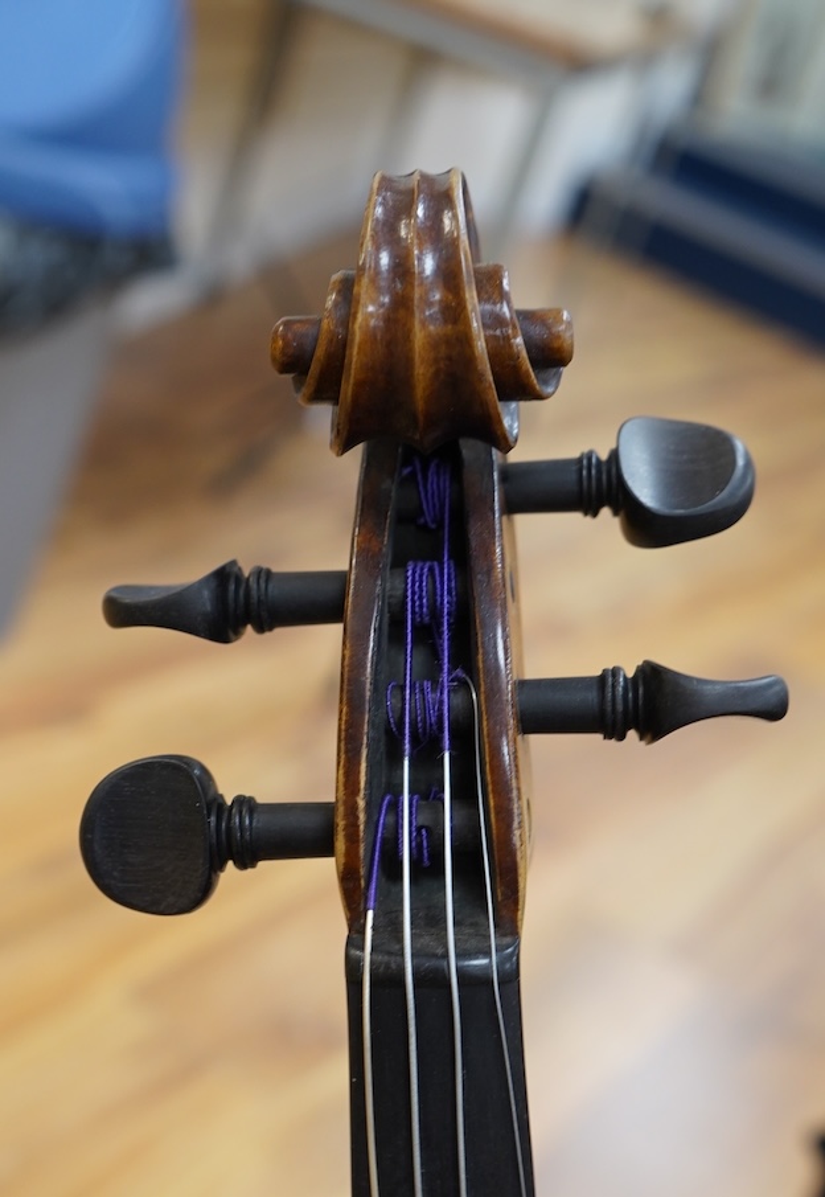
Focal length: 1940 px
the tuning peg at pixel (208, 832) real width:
19 millimetres
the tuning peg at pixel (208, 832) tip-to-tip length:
55 millimetres
